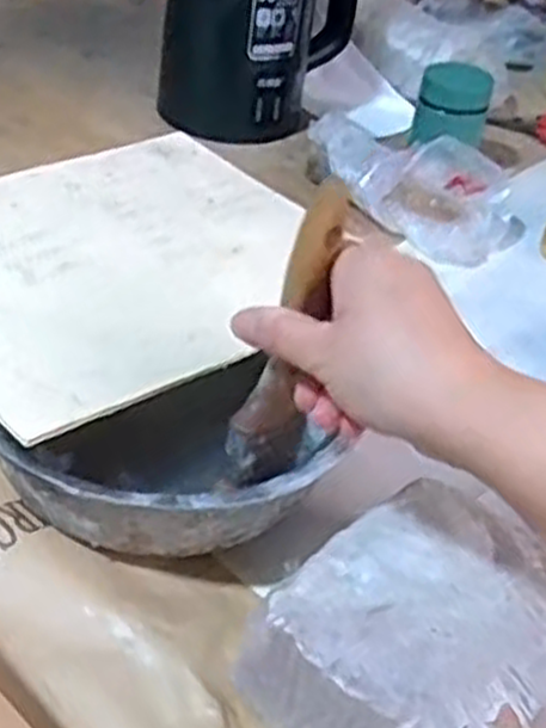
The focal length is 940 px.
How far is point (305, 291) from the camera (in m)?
0.410
